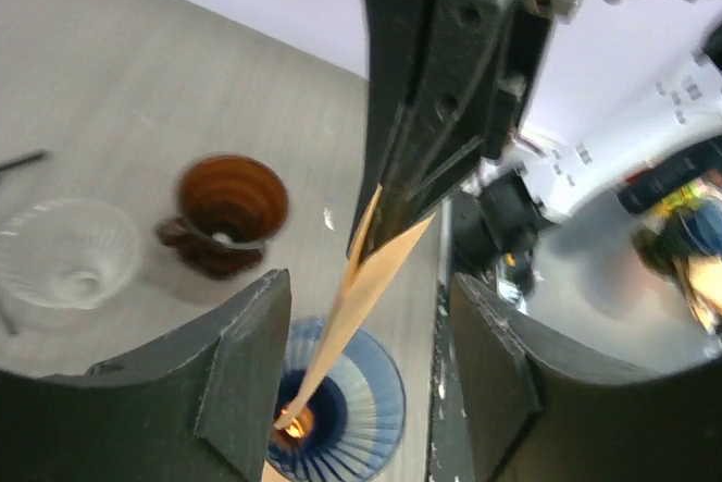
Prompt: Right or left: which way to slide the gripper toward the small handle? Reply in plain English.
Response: Easy: left.

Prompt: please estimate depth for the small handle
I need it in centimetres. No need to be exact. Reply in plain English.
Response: Around 42 centimetres.

